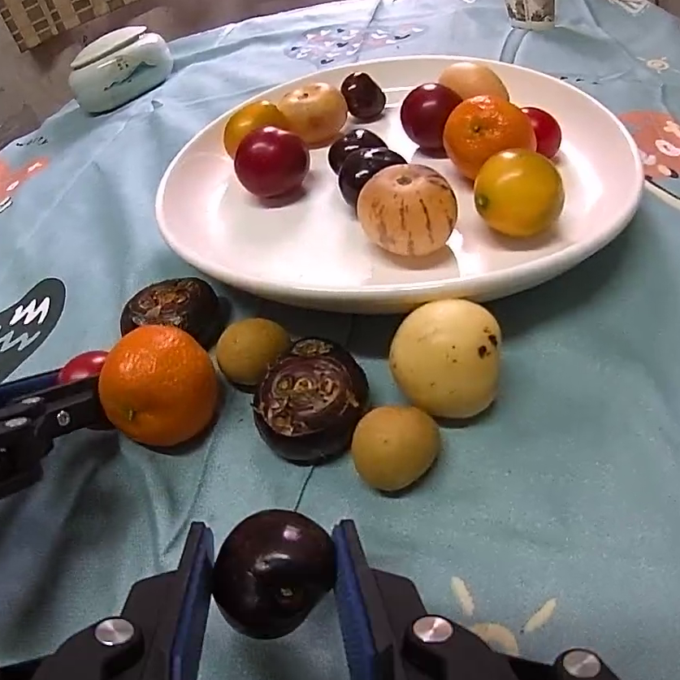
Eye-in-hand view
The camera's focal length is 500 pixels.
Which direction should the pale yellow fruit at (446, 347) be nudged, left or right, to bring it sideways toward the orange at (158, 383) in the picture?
Left.
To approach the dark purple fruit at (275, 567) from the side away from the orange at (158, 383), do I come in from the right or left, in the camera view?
Right.
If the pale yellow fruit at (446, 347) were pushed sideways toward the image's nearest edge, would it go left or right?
Right.
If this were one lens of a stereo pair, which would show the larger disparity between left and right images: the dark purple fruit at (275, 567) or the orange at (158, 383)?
The dark purple fruit.
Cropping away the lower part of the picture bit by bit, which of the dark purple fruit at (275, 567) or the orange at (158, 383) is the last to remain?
The orange.
